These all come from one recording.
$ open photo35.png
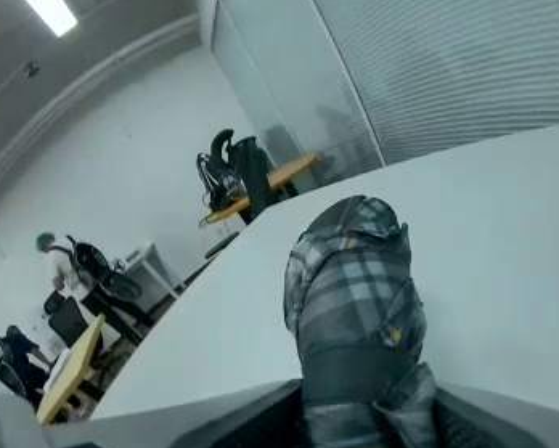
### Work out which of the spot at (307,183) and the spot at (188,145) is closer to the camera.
spot at (307,183)

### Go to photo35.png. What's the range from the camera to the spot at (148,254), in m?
2.7

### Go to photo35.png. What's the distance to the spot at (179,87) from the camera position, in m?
2.6

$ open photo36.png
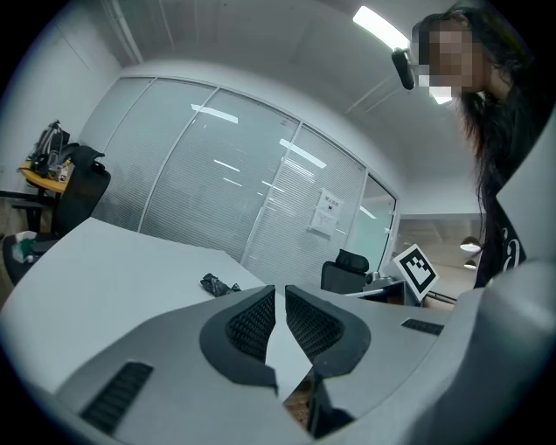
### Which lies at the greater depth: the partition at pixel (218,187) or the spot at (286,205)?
spot at (286,205)

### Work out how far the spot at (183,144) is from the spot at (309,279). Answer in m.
1.9

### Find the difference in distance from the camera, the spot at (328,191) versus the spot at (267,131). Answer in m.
0.2

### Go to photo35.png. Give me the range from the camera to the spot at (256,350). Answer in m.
0.3

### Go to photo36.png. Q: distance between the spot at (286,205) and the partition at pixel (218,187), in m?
0.7

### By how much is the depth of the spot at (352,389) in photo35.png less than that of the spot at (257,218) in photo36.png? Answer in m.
1.1

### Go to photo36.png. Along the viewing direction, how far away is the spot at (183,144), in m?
1.0

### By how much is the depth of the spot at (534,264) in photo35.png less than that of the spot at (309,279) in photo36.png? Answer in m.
1.2

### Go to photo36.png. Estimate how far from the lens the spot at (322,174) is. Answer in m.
1.4

